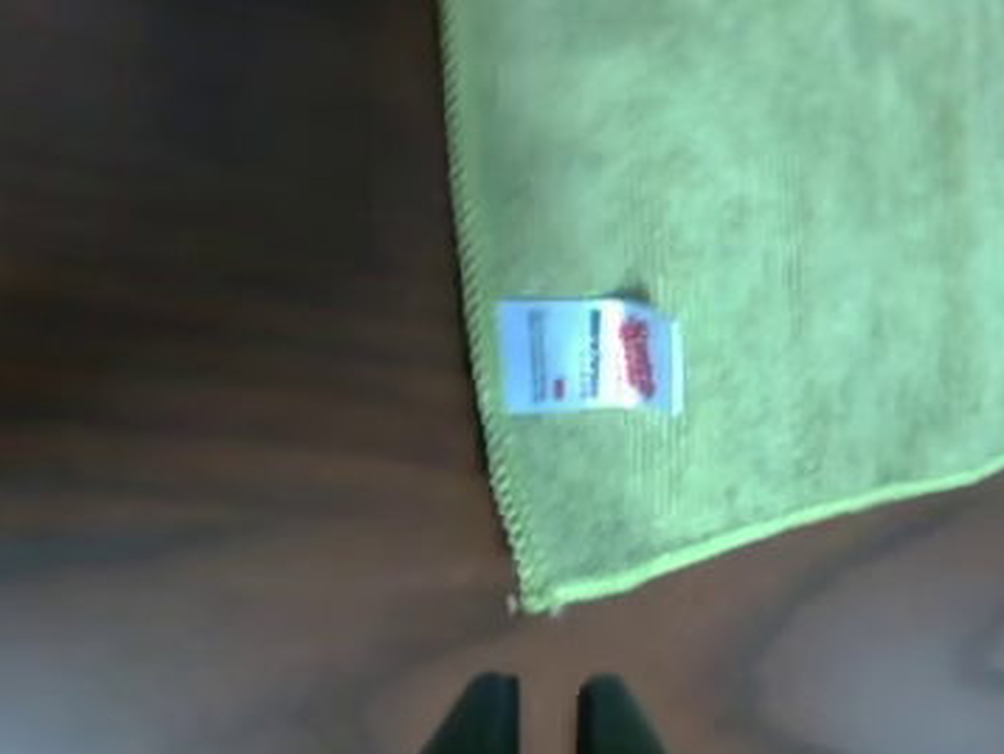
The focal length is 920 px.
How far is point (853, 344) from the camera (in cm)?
22.4
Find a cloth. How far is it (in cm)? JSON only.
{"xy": [845, 108], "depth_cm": 21.5}
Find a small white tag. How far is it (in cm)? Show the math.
Pixel: (594, 353)
Edge pixels: (590, 299), (590, 409)
Size in pixels = 409 - 299 = 110 px
True size ≈ 2.2 cm
Depth = focal length × true size / size in pixels = 920 × 2.2 / 110 = 18.4 cm
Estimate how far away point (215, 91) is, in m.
0.140
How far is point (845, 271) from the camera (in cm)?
22.0
